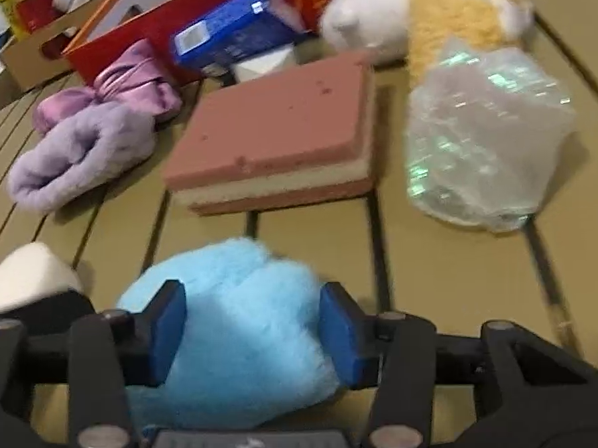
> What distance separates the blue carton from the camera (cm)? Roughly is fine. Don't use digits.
Thirty centimetres.
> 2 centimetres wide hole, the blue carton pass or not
No.
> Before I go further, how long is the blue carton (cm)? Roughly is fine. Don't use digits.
Eight centimetres.
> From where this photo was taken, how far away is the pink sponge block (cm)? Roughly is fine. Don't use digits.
Twenty-two centimetres.
